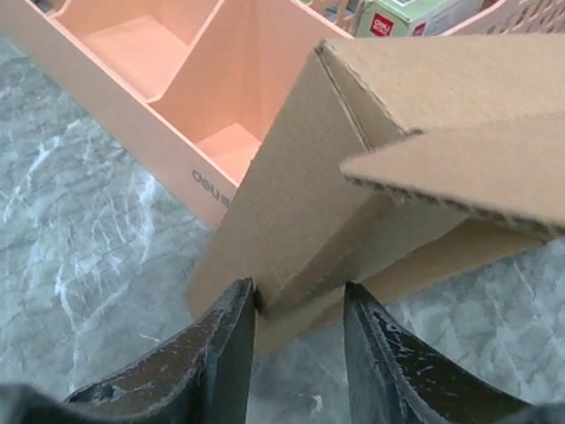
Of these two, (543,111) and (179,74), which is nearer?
(543,111)

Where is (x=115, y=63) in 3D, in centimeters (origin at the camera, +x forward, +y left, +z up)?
(29.0, 8.7, 7.8)

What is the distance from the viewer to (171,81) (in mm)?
252

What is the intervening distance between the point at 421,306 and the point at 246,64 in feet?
0.48

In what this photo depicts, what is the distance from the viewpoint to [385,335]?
0.345 ft

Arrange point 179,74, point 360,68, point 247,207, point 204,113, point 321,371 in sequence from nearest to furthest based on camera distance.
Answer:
point 360,68 < point 247,207 < point 321,371 < point 179,74 < point 204,113

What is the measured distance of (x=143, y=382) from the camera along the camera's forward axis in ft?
0.26

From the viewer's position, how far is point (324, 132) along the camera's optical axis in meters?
0.11

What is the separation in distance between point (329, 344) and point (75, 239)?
12.3 centimetres

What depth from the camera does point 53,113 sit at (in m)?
0.30

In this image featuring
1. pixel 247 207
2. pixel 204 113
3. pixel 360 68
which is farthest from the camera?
pixel 204 113

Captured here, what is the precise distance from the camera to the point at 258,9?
0.25 metres

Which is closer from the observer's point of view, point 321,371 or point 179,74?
point 321,371

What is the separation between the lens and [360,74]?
9.8 centimetres

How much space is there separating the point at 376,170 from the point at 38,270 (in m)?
0.20

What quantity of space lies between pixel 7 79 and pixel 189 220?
0.14m

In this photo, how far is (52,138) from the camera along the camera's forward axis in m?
0.28

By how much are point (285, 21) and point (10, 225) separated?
15.3cm

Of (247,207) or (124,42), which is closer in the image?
(247,207)

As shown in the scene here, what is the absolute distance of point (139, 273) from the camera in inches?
9.52

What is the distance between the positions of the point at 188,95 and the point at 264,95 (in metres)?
0.04

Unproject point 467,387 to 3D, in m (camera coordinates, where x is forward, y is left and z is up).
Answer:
(0.079, -0.028, -0.026)

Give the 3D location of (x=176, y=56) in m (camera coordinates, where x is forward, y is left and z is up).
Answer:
(0.304, 0.058, 0.085)
